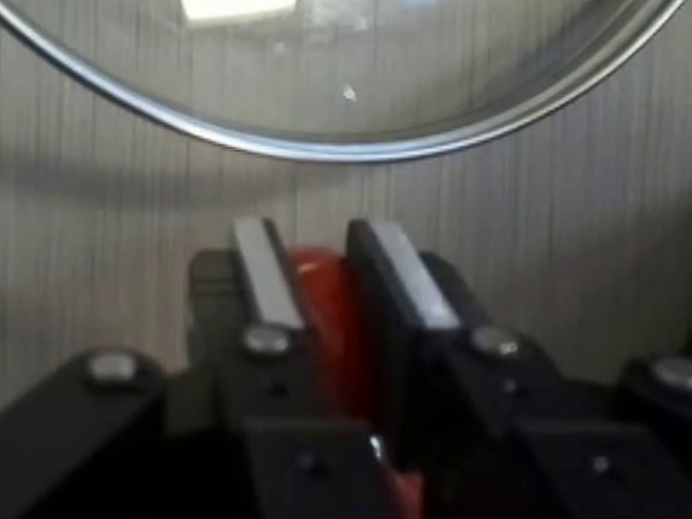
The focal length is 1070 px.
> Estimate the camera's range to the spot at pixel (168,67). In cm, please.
26.8cm
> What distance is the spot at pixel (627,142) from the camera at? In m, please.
0.297m
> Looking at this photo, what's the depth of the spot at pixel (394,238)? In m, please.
0.169m
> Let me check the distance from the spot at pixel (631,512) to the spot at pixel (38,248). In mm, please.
197mm
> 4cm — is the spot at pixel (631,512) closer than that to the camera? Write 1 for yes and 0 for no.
0
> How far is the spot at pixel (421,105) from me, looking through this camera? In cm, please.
28.2cm
